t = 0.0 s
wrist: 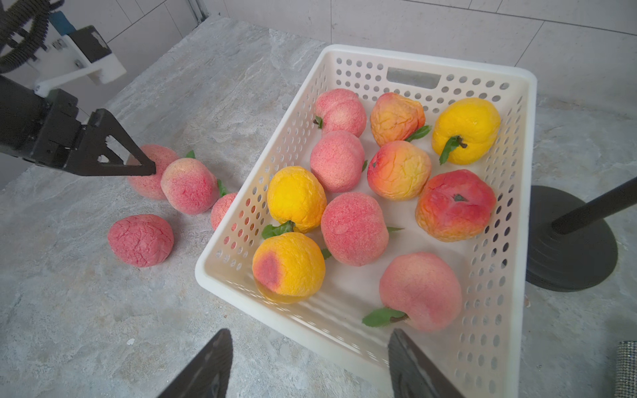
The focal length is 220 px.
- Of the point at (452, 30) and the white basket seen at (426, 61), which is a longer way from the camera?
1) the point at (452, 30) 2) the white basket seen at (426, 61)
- 1
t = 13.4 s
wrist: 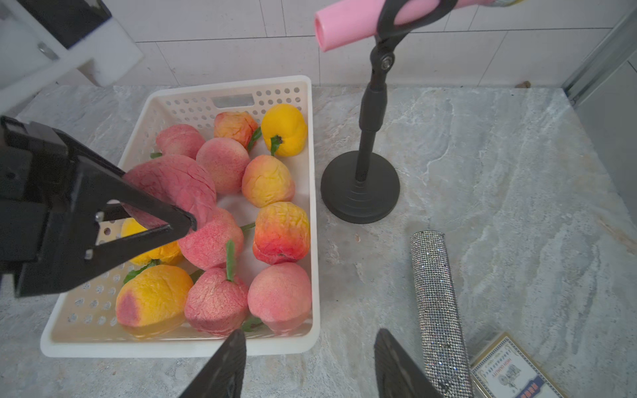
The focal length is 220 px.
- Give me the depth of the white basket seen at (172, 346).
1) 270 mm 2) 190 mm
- 2
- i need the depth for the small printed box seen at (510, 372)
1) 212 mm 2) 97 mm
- 1
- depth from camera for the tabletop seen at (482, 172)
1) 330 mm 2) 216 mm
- 1
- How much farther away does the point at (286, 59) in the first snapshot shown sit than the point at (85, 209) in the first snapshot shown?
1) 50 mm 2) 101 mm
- 2
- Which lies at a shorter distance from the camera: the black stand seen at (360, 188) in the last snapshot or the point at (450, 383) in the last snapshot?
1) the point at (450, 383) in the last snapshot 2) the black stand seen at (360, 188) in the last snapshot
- 1
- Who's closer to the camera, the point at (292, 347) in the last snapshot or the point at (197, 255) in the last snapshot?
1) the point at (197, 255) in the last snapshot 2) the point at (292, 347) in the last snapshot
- 2
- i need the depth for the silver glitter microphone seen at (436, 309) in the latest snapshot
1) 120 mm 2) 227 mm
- 2
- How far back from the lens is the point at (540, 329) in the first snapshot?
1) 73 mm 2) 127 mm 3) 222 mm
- 3
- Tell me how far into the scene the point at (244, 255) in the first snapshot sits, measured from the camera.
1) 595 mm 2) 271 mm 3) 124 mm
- 2
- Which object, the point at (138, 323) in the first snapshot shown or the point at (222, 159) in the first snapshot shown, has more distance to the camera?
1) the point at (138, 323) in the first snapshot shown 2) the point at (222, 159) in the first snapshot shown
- 2
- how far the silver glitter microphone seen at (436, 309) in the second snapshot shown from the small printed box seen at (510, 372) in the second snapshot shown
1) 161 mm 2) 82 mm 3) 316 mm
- 2
